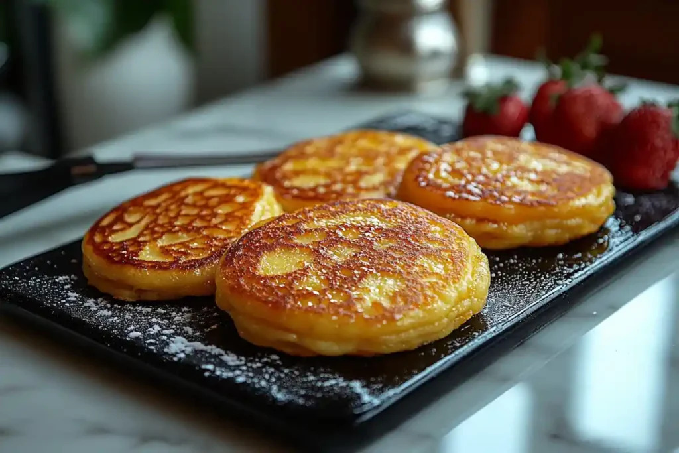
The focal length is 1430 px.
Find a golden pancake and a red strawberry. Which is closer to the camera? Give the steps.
Golden pancake: pixel (351, 278), depth: about 44.7 cm
Red strawberry: pixel (573, 102), depth: about 58.2 cm
Comparison: 44.7 < 58.2
Answer: golden pancake
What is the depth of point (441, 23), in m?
0.727
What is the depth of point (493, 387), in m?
0.442
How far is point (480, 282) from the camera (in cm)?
45.7
